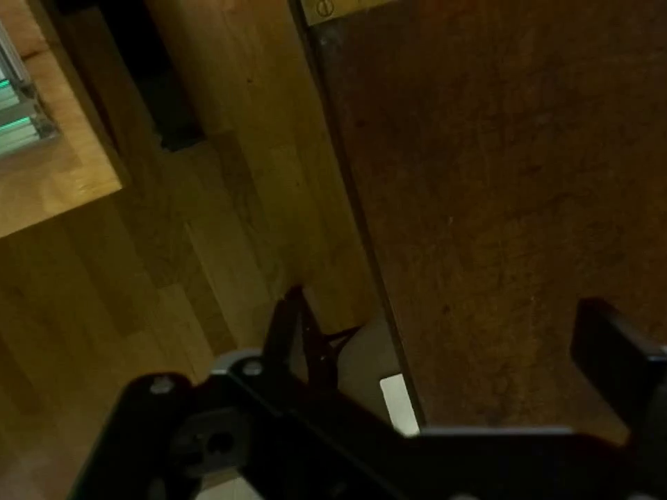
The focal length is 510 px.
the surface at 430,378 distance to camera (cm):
39.7
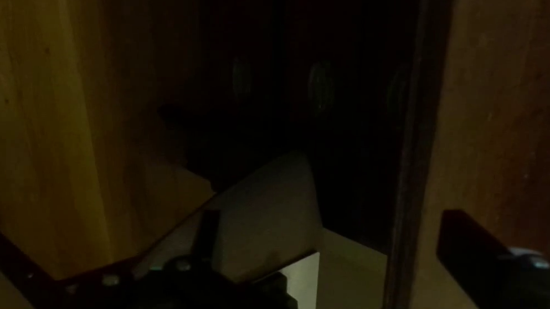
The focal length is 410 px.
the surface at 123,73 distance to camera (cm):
89.1
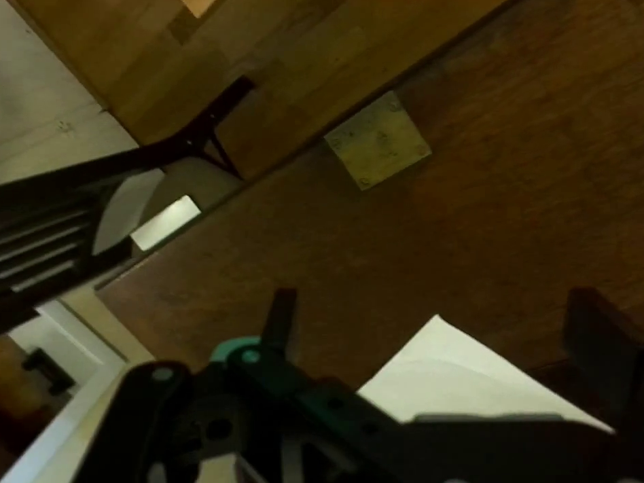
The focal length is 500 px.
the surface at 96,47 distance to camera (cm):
141.6
